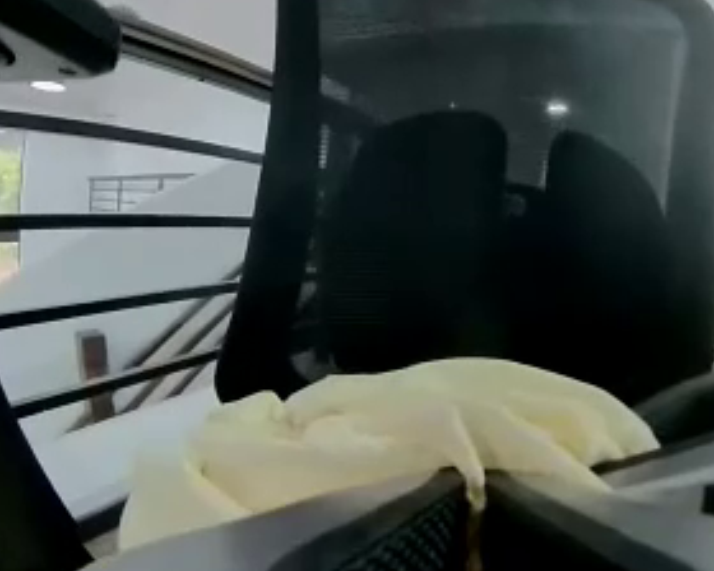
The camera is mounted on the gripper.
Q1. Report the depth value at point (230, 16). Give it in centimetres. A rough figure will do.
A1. approx. 406 cm

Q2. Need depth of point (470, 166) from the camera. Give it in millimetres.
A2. approx. 302 mm

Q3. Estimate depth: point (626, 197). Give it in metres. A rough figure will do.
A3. approx. 0.29 m

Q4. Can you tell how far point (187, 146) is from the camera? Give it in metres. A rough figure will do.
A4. approx. 0.89 m

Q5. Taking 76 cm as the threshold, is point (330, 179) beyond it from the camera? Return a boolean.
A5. false

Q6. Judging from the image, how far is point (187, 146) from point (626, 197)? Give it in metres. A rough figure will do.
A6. approx. 0.92 m

